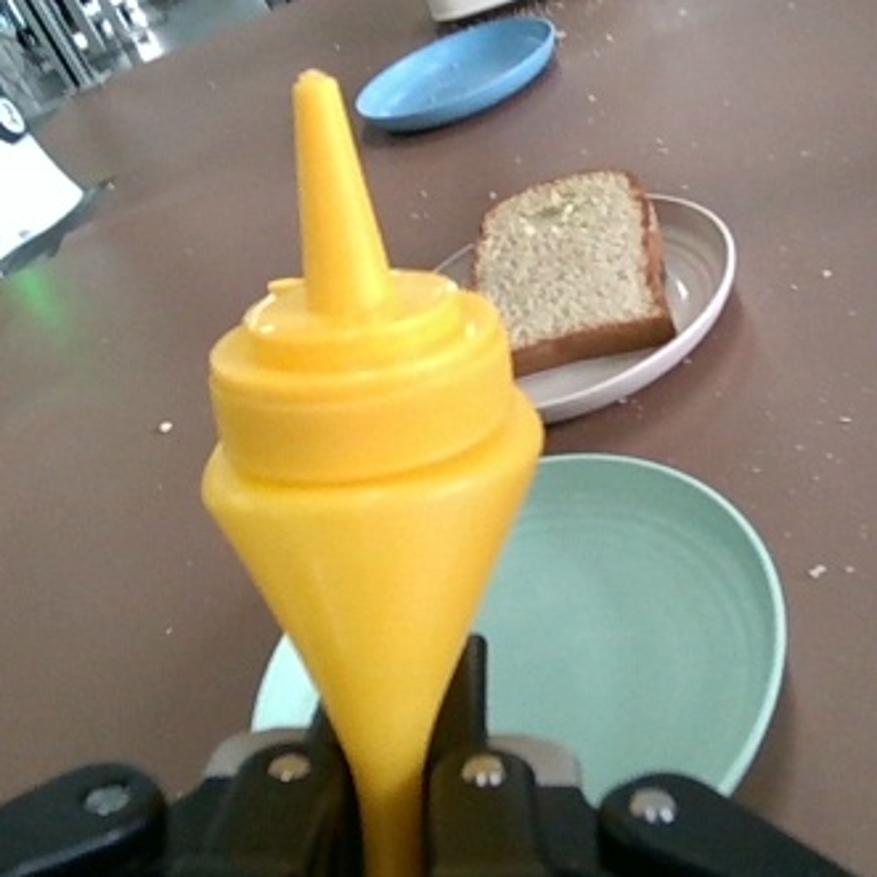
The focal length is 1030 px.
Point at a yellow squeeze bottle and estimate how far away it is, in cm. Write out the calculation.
Position in the image: (377, 457)
Edge pixels: (206, 481), (499, 551)
Apparent size = √((499 - 206)² + (551 - 481)²) = 301 px
Physical size ≈ 3.7 cm
Depth = focal length × physical size / apparent size = 1030 × 3.7 / 301 = 12.7 cm
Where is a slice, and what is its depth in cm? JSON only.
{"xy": [570, 266], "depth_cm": 55.8}
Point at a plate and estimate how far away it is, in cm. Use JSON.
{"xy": [629, 623], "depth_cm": 37.8}
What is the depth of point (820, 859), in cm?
10.1
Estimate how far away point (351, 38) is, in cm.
131.6
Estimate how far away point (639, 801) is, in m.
0.110
